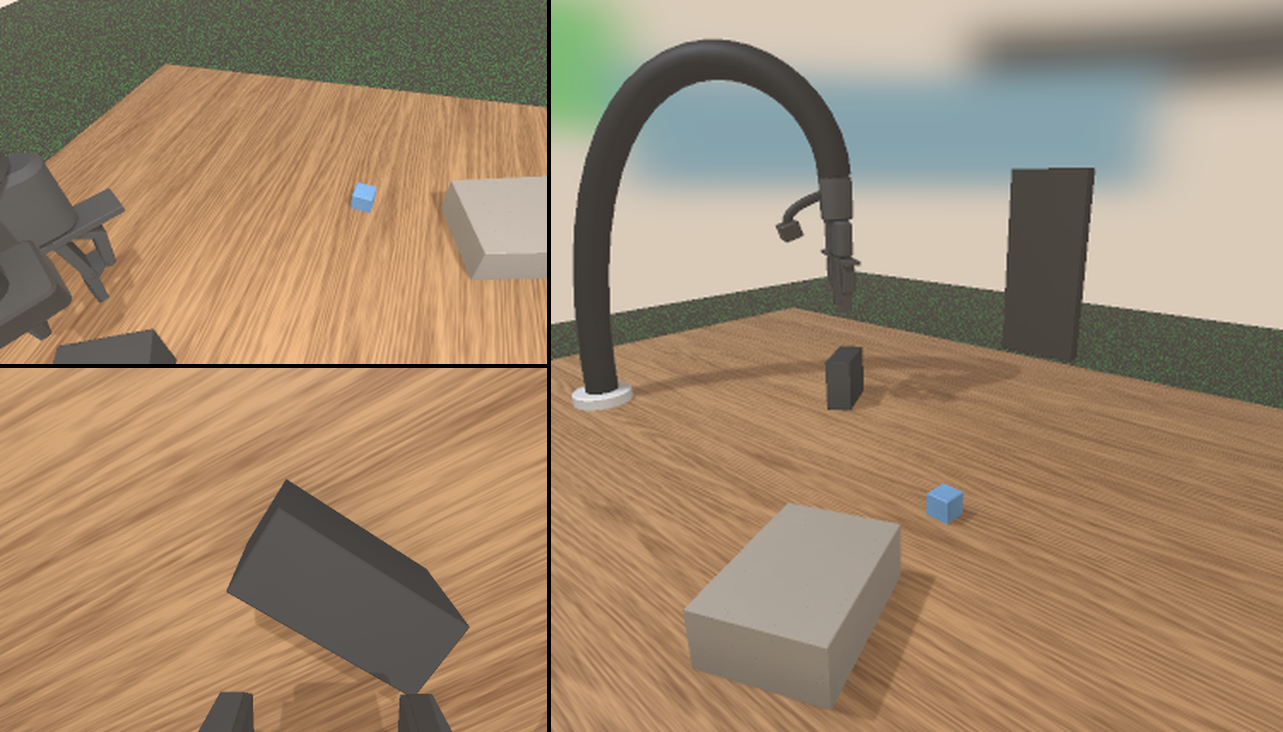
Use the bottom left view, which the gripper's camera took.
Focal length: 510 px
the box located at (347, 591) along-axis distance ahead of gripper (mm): 83
